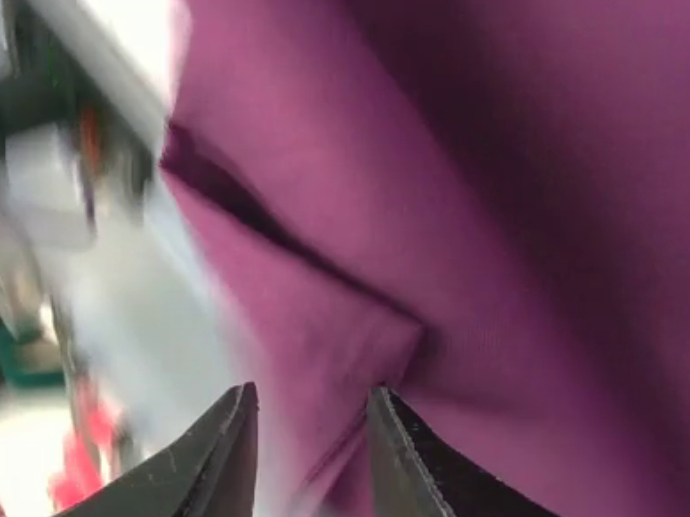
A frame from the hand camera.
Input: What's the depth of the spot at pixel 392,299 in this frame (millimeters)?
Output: around 161 mm
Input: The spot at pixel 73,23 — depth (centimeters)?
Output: around 47.3 cm
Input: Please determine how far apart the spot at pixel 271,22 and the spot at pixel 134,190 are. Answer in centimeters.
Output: around 37.0 cm
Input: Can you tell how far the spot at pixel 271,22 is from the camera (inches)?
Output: around 6.6 in
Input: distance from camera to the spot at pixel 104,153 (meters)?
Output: around 0.524 m
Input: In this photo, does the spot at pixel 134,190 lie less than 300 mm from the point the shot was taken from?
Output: no
